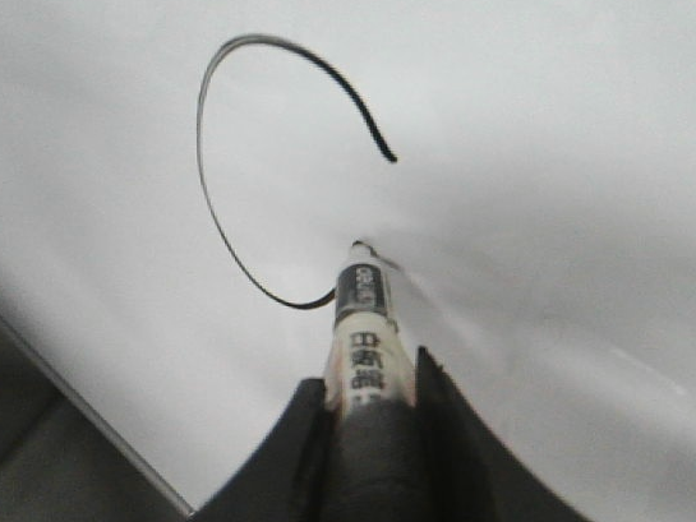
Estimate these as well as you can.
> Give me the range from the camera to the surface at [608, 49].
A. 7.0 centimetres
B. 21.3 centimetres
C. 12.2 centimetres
C
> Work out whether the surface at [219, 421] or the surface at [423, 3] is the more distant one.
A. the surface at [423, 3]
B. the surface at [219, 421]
B
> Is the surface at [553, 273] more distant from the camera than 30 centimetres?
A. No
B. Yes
A
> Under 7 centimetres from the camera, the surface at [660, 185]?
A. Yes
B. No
B
